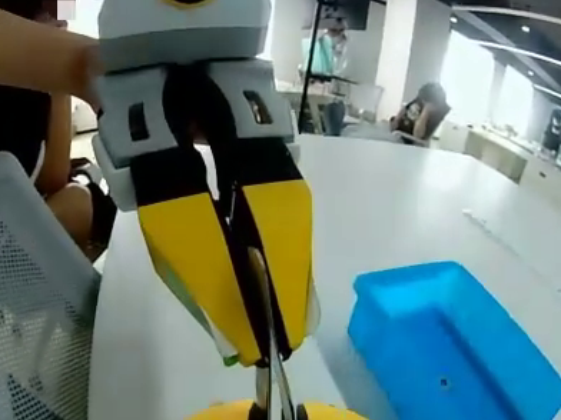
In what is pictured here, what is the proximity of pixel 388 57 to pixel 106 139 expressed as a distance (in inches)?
177.68

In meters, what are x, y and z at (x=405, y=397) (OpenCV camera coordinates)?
(0.081, 0.115, 0.152)

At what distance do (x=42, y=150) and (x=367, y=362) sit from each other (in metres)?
0.682

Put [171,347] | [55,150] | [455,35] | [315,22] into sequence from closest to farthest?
[171,347], [55,150], [315,22], [455,35]

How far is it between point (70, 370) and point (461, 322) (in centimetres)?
33.8

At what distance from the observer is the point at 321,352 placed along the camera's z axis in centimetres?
20.6

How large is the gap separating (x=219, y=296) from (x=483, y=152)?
10.573ft

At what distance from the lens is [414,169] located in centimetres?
69.0

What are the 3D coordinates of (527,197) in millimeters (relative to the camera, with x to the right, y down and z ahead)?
(792, -85, 743)

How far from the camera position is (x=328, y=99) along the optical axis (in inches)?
89.60

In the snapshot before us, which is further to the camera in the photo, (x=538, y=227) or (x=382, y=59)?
(x=382, y=59)

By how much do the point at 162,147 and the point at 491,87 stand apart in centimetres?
562.0

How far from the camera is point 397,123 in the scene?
2190mm

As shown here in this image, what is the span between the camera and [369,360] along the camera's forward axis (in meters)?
0.193

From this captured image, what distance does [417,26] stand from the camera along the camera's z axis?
3.232 metres

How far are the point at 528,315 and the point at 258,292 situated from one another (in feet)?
1.203

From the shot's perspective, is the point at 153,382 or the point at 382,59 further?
the point at 382,59

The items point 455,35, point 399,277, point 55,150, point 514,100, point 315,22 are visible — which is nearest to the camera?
point 399,277

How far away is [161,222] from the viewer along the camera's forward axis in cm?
7.7

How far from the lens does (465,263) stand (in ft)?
1.117

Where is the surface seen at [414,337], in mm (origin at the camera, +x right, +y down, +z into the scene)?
(115, 104, 221)

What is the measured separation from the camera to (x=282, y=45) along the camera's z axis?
3.625 m

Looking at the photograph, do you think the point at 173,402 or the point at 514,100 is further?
the point at 514,100
